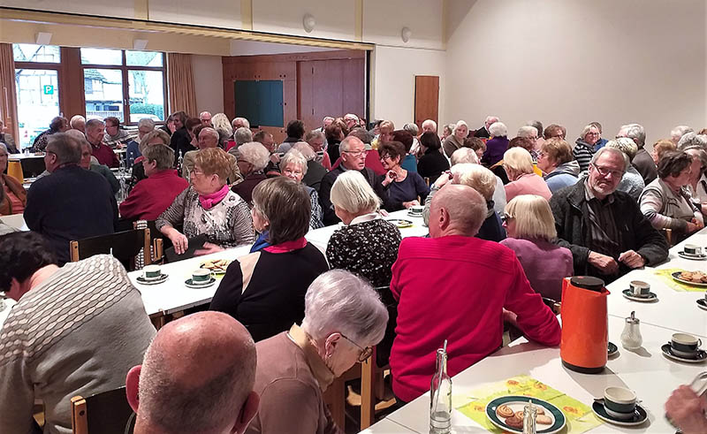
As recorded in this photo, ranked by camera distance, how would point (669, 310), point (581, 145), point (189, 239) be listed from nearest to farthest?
point (669, 310)
point (189, 239)
point (581, 145)

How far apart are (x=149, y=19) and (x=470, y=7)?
6918 mm

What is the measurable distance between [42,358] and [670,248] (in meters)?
3.96

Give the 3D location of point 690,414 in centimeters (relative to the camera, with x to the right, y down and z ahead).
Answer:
(84, 49, 151)

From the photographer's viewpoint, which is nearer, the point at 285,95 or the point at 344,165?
the point at 344,165

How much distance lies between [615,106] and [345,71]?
533cm

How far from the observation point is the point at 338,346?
1.78 meters

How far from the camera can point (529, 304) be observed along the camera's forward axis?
243 cm

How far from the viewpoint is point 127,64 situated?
14.5 meters

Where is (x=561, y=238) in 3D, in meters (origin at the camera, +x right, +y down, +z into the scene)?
(1.38, 0.14, 4.03)

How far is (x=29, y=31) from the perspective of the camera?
478 inches

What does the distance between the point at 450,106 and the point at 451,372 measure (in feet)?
37.2

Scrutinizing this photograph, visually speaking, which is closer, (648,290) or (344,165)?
(648,290)

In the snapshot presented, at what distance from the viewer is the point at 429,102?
12.8 m

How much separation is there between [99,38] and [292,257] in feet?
41.0

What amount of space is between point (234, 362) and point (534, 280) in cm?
233

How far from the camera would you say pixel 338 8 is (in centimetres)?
1067

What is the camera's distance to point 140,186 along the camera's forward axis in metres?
4.94

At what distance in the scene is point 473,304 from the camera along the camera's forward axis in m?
2.41

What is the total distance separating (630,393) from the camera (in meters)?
1.93

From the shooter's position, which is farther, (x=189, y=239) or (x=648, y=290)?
(x=189, y=239)

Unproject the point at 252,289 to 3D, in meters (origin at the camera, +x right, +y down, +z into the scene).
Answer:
(-0.42, 0.30, 2.55)

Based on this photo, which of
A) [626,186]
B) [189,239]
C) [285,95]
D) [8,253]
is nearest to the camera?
[8,253]
